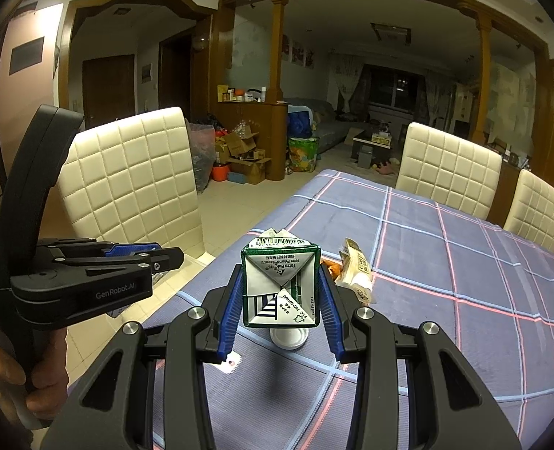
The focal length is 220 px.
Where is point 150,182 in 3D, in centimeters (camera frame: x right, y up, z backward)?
(-33.6, 10.9, -52.0)

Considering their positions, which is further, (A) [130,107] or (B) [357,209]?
(A) [130,107]

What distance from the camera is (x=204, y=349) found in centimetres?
6.3

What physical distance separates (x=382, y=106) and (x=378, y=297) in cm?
611.8

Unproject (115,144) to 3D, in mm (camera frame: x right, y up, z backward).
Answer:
(-390, 189, -410)

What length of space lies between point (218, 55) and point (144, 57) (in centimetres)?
188.1

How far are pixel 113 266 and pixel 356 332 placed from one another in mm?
122

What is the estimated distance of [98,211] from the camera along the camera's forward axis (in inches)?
16.01

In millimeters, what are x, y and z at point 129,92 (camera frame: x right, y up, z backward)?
(-2693, 2353, -2868)

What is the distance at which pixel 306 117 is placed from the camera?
261.4 centimetres

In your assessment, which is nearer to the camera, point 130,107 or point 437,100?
point 130,107

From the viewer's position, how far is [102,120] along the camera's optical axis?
2634mm

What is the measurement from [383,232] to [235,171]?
2235mm

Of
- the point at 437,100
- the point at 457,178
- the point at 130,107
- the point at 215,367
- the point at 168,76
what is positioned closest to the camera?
the point at 215,367

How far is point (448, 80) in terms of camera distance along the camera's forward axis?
330.1cm

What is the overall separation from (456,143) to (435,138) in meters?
0.086

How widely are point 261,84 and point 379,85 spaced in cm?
406.9

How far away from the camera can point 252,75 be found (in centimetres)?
229.0

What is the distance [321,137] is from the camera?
3222 millimetres

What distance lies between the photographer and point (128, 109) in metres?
3.024

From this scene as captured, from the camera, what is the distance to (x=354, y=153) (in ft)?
10.738

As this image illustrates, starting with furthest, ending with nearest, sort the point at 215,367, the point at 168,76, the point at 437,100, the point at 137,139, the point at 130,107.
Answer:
the point at 437,100 → the point at 130,107 → the point at 168,76 → the point at 137,139 → the point at 215,367

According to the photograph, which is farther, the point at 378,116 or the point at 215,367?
the point at 378,116
